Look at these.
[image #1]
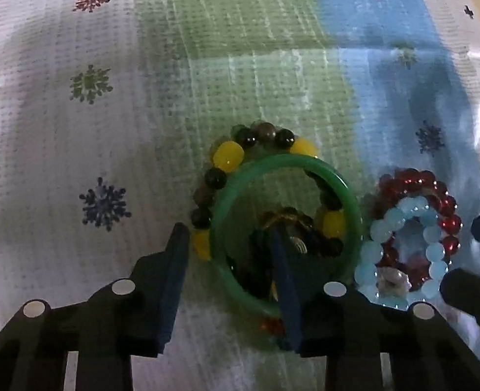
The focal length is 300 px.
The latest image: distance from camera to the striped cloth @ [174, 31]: 13.5 cm.
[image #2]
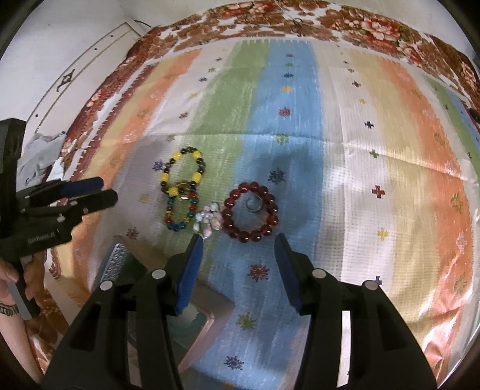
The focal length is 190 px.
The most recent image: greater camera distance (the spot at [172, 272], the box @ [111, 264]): The box @ [111, 264].
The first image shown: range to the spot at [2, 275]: 10.7 cm.
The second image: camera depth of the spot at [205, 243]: 21.7 cm.
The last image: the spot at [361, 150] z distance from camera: 21.4 cm.
